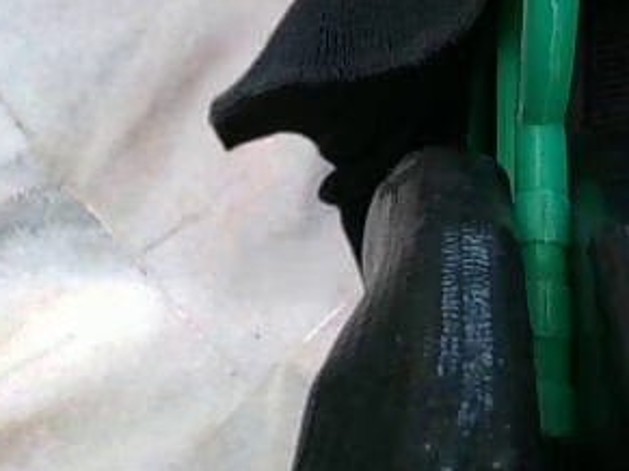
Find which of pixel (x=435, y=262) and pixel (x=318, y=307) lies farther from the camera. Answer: Pixel (x=318, y=307)
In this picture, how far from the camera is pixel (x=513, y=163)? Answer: 8.7 cm
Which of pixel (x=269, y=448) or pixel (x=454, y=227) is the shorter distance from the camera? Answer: Pixel (x=454, y=227)
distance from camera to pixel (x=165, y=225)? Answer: 93.6 cm
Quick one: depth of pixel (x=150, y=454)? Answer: 85.8 cm
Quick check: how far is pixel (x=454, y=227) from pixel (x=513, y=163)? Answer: 1.9 cm
